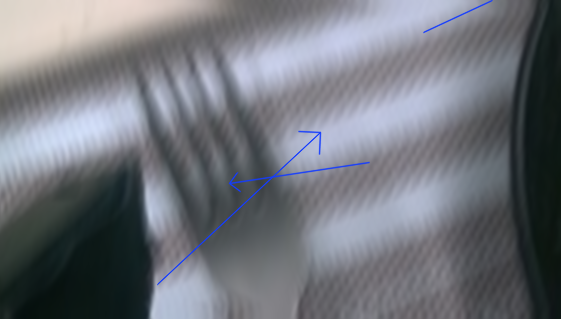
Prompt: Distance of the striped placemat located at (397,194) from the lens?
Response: Around 16.0 centimetres.

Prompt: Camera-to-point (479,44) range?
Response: Somewhere near 16.5 centimetres.

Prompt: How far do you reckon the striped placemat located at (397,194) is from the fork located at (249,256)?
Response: My estimate is 3.8 centimetres.

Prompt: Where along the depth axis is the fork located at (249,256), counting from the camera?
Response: Estimated at 15.7 centimetres.

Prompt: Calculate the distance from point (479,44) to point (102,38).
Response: Somewhere around 9.1 centimetres.

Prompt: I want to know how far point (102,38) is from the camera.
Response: Its depth is about 15.9 centimetres.

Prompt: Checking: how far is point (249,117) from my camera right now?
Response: 16.1 centimetres or so.

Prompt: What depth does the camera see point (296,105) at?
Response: 16.3 centimetres, roughly.

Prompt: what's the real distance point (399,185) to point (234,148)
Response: roughly 4.1 centimetres

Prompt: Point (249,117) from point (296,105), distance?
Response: 1.2 centimetres

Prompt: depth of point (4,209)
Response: About 16.1 centimetres.

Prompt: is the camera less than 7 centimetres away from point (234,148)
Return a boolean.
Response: False

